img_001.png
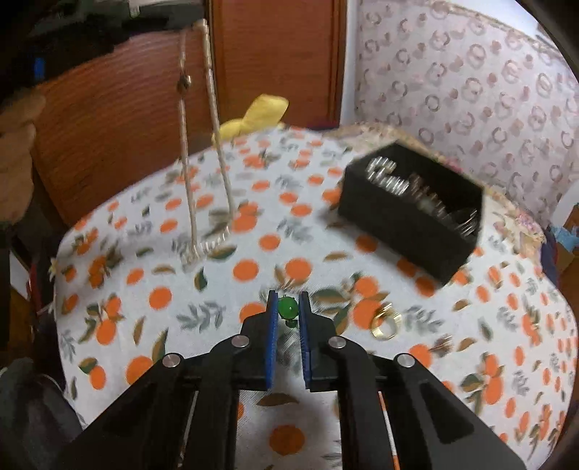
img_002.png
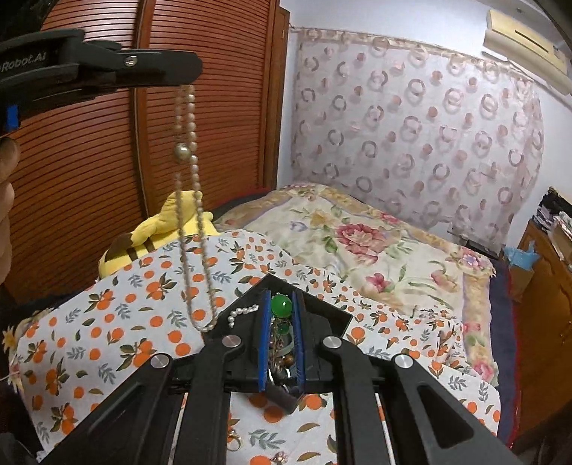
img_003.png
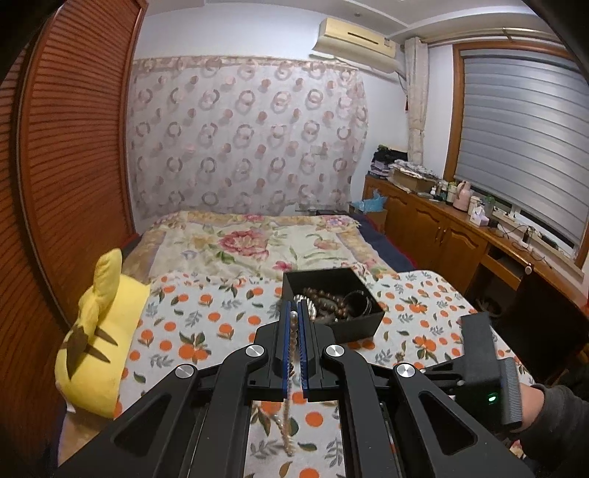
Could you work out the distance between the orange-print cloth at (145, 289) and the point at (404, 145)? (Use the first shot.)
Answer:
roughly 0.322 metres
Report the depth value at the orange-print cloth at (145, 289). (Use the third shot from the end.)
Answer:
roughly 0.161 metres
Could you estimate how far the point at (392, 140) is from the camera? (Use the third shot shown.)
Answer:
roughly 2.161 metres
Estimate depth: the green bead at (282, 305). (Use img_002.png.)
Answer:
roughly 0.114 metres
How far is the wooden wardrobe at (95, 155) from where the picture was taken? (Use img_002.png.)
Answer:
roughly 0.556 metres
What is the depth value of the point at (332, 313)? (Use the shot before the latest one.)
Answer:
roughly 0.270 metres
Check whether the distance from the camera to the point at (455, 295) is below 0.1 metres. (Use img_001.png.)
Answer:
no
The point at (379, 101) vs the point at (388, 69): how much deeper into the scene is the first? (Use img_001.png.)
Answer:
roughly 0.270 metres
